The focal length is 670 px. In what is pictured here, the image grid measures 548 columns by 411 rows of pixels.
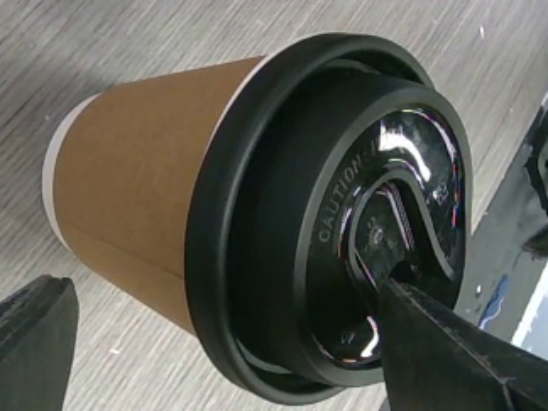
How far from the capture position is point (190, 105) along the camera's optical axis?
0.494ft

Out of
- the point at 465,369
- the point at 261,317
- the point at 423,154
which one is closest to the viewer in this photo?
the point at 465,369

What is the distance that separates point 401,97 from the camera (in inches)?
5.58

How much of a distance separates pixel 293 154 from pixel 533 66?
0.374 metres

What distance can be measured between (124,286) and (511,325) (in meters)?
0.374

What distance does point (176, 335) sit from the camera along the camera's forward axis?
25.3 centimetres

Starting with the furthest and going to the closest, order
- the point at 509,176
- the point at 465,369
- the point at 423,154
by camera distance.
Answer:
the point at 509,176
the point at 423,154
the point at 465,369

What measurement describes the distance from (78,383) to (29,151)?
81 mm

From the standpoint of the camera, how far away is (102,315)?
226 mm

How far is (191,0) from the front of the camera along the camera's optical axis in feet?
0.777

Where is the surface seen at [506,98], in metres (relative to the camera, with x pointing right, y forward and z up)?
(0.148, 0.431, 0.068)

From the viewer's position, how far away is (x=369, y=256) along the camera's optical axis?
0.497 feet

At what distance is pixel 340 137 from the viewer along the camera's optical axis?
0.430 feet

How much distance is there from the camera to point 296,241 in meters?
0.127

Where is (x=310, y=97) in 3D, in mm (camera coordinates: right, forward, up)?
(7, 140, 23)

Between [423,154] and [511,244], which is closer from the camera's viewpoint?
[423,154]

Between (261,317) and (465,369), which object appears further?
(261,317)

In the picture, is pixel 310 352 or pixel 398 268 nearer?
pixel 310 352

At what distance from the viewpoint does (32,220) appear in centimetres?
20.3

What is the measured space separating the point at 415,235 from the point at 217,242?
0.185 feet

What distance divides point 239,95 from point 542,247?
0.075m

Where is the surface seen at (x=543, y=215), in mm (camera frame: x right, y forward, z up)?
(197, 496, -8)
